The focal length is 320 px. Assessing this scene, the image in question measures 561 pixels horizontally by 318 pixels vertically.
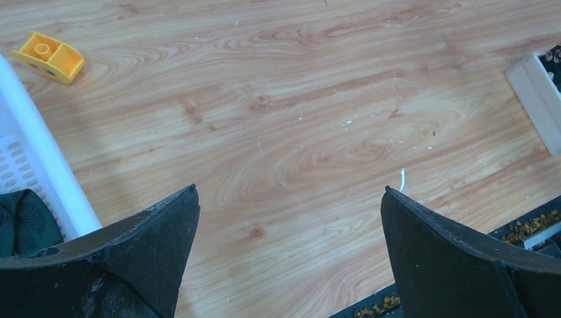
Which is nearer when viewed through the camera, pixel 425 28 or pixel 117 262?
pixel 117 262

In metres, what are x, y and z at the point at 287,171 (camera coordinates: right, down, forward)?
(0.010, 0.016, 0.399)

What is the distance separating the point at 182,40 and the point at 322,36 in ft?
0.675

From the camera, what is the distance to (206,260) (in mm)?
349

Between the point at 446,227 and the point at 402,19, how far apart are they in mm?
525

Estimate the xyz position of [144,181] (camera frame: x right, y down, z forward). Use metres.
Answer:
(-0.155, 0.025, 0.366)

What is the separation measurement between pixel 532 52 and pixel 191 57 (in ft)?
1.974

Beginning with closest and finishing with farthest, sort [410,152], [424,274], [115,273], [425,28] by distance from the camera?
[115,273], [424,274], [410,152], [425,28]

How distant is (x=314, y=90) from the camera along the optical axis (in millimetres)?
446

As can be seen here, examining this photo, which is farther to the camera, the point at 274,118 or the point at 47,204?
the point at 274,118

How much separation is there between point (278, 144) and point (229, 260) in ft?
0.499

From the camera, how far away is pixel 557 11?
611mm

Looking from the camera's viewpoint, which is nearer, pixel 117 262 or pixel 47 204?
pixel 117 262

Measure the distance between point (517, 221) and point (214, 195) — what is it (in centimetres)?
42.6

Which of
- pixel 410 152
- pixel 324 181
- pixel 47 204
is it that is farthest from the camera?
pixel 410 152

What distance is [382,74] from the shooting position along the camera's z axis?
47.7 centimetres

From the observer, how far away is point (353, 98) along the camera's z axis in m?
0.453

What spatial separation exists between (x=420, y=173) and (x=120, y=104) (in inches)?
15.81

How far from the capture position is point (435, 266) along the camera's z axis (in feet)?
0.304

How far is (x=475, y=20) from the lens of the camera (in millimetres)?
557

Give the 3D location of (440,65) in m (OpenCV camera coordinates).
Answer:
(0.265, -0.154, 0.505)

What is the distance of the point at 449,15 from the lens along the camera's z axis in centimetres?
54.9

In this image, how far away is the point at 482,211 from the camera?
0.426m
